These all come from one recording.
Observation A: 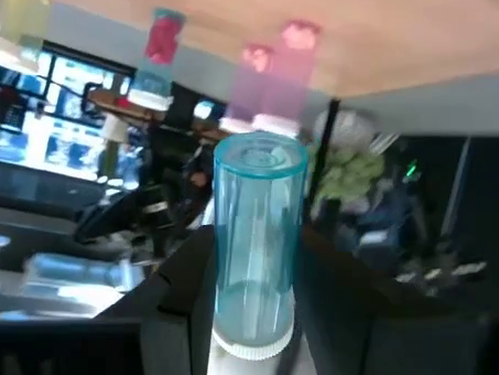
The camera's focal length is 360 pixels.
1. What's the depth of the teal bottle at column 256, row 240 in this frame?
9.6 centimetres.
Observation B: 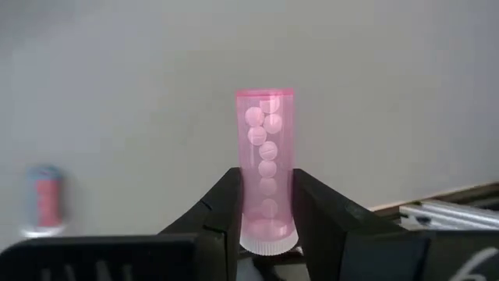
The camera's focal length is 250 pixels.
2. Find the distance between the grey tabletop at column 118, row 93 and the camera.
20.2 centimetres.
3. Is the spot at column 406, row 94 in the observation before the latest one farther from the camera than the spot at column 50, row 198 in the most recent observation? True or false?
True.
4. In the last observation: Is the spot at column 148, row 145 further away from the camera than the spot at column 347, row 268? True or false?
True.
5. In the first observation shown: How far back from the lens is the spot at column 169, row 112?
63.7 centimetres.
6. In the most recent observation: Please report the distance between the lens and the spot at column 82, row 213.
24.2 centimetres.
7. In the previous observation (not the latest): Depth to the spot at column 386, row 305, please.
6.4 centimetres.
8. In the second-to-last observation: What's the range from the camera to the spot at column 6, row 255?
385.3 centimetres.
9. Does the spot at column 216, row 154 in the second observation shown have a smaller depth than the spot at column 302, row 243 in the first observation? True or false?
False.
